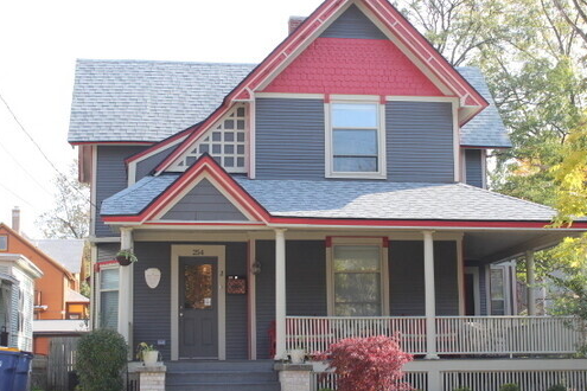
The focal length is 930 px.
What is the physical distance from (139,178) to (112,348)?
6246 mm

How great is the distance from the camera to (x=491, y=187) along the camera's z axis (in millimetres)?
34731

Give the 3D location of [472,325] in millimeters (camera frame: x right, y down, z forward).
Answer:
(3551, 2575, 18257)

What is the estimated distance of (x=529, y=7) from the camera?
3666 centimetres

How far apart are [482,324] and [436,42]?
70.8ft

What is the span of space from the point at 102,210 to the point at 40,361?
9.54 m

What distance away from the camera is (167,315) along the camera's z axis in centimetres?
1999

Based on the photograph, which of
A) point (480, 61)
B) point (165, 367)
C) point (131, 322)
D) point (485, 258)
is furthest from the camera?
point (480, 61)

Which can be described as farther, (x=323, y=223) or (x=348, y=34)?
(x=348, y=34)

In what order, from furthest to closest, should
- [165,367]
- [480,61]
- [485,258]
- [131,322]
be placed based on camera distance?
[480,61]
[485,258]
[131,322]
[165,367]

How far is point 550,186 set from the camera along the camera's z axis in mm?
30908

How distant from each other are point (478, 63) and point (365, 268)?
63.7 feet

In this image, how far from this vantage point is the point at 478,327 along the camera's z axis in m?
18.2

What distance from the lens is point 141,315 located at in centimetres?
1998

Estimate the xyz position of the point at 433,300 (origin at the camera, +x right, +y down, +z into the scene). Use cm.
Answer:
(272, 204, 1792)

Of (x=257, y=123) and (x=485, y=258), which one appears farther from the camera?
(x=485, y=258)

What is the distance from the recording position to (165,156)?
2178 centimetres

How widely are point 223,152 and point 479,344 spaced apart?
692 centimetres

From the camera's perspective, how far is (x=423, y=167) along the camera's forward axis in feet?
68.1

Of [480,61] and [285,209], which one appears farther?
[480,61]

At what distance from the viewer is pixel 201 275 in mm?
20274

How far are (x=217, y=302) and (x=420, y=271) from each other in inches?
178

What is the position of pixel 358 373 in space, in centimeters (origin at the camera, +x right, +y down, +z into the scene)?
(109, 298, 1539)
